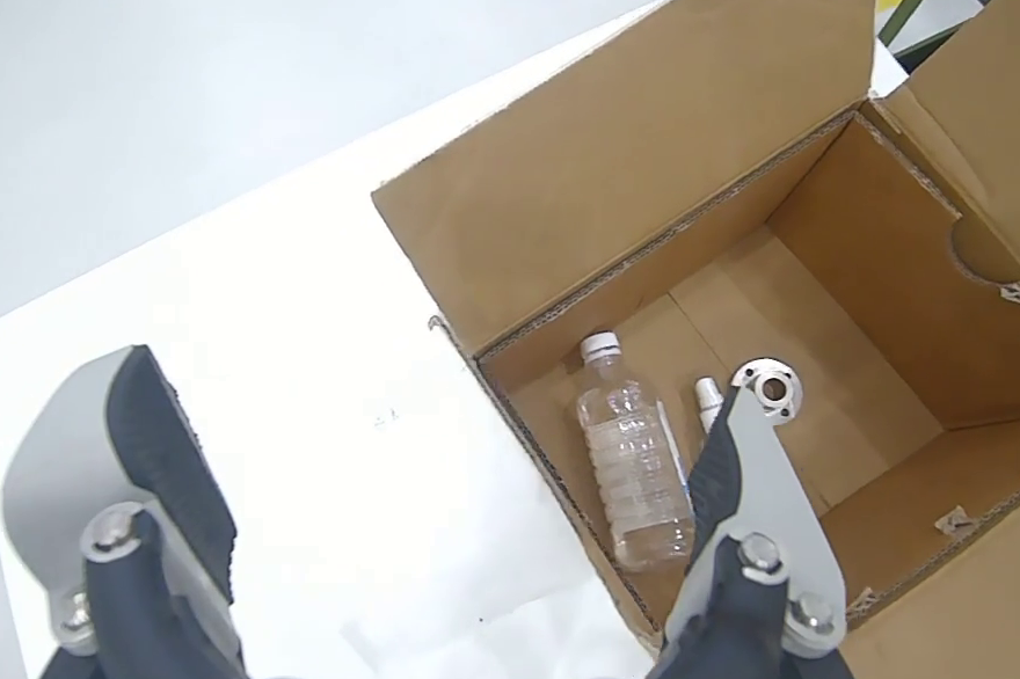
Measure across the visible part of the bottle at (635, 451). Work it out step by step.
Actual size: about 6.2 cm
Edges: (592, 463), (672, 442)
Size in pixels = sqrt((672 - 592)^2 + (463 - 442)^2) = 83 px
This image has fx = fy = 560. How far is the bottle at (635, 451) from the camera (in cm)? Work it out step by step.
Distance = focal length * actual size / size in pixels = 560 * 6.2 / 83 = 41.8 cm
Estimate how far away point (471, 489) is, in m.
0.480
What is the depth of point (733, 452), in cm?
10.5
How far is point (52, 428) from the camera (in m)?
0.089
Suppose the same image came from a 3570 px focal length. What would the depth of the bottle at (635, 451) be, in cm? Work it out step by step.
Distance = focal length * actual size / size in pixels = 3570 * 6.2 / 83 = 266.7 cm
